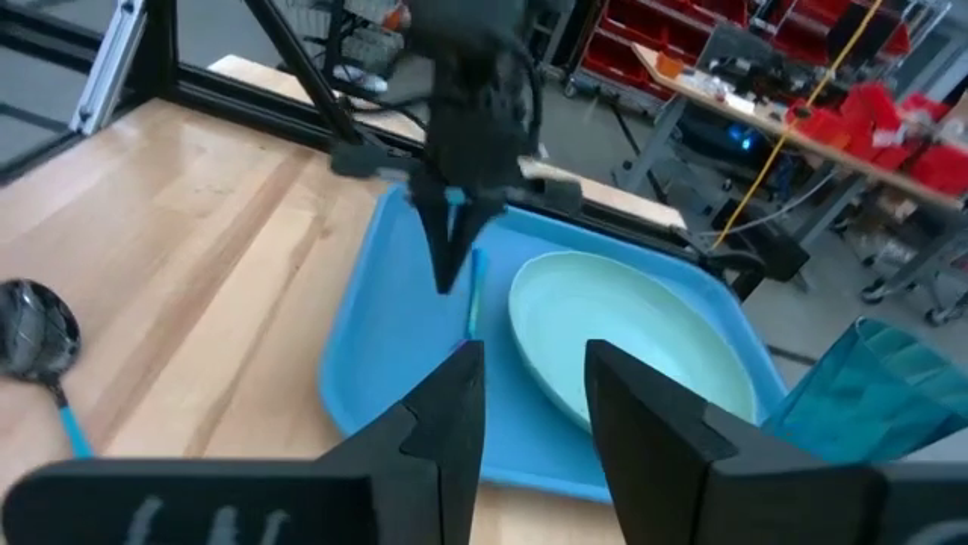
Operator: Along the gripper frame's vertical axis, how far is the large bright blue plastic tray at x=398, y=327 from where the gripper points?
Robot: 12.5 centimeters down.
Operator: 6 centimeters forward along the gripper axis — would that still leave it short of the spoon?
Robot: Yes.
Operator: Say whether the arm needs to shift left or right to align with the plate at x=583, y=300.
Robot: Right.
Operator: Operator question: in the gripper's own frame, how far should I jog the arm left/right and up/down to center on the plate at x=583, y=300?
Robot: 9.0 centimeters right, 14.9 centimeters down.
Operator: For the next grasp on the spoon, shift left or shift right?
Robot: Left.
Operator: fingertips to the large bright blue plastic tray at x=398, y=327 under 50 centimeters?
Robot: Yes.
